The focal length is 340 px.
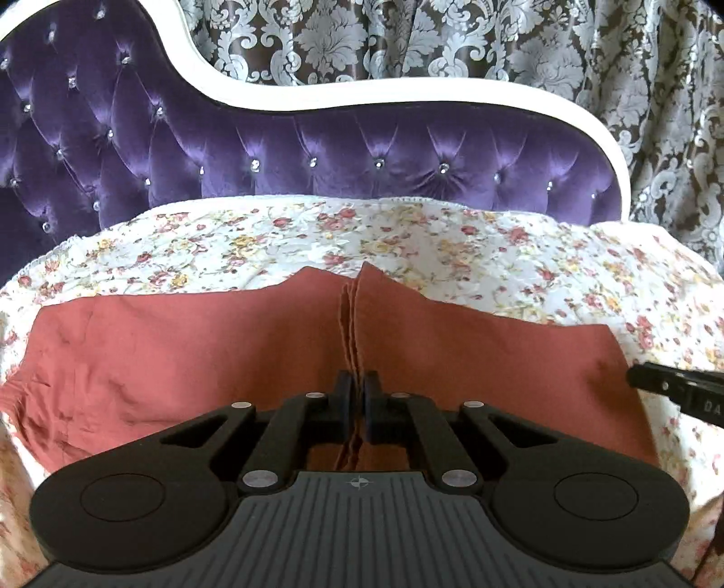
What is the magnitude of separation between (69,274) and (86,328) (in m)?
0.195

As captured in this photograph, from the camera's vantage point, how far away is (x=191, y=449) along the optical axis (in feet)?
0.216

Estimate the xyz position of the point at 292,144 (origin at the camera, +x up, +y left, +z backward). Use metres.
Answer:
(0.241, 0.101, -0.471)

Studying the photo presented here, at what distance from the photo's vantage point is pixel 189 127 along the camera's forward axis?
437 millimetres

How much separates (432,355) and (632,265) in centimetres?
42.3

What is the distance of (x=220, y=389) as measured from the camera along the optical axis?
224 mm

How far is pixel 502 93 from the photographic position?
16.52 inches

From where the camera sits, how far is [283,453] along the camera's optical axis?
6.9 centimetres

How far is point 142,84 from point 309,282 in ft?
1.513

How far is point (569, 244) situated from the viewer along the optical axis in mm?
430

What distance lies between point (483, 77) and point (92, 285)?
2.154 feet

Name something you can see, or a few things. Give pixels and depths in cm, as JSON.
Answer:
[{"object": "floral bedspread", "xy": [453, 244], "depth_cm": 40.4}, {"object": "purple tufted headboard", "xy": [317, 154], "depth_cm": 47.6}]

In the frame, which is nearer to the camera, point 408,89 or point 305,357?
point 305,357

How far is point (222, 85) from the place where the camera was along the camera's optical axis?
17.17 inches

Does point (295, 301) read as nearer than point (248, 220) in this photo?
Yes

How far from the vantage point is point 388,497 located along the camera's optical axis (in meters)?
0.056

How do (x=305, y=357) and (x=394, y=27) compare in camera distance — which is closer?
(x=305, y=357)

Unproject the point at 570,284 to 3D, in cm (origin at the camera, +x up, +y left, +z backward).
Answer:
(2.1, -25.8, -35.2)
